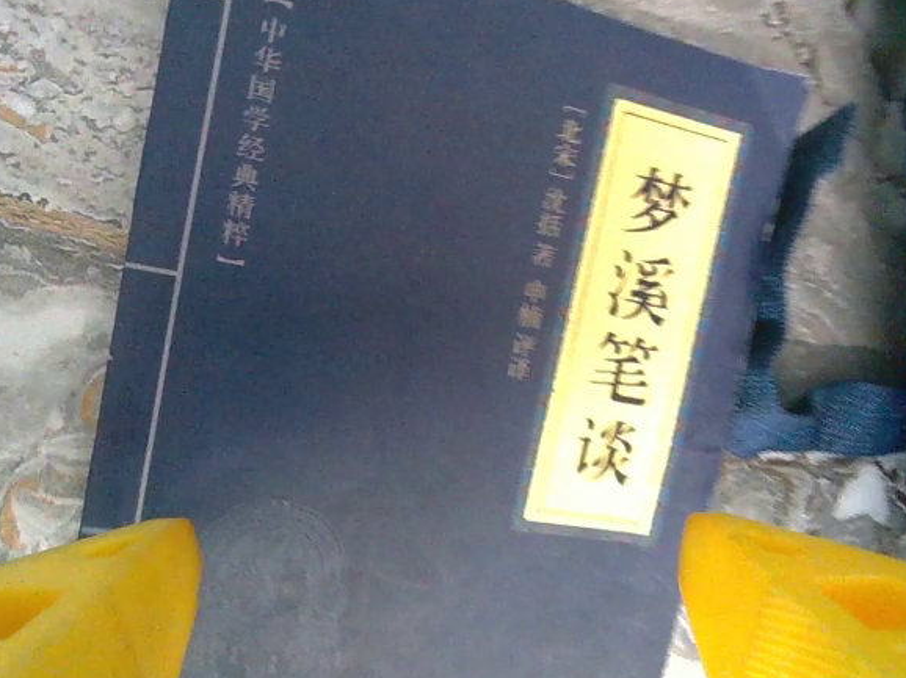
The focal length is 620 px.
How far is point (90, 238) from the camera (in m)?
0.113
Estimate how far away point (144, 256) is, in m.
0.109
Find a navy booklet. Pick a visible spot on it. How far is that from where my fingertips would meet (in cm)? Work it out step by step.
Where the fingertips would meet: at (436, 551), depth ≈ 9.3 cm
Navy booklet: at (428, 354), depth ≈ 12.4 cm
Forward = object depth − fingertip depth = 12.4 − 9.3 = 3.1 cm
Right of the fingertips ≈ -0.1 cm
Down from the fingertips ≈ -2.8 cm
Straight-line distance = √(forward² + right² + down²) = √(3.1² + (-0.1)² + (-2.8)²) = 4.2 cm
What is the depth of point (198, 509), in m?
0.117
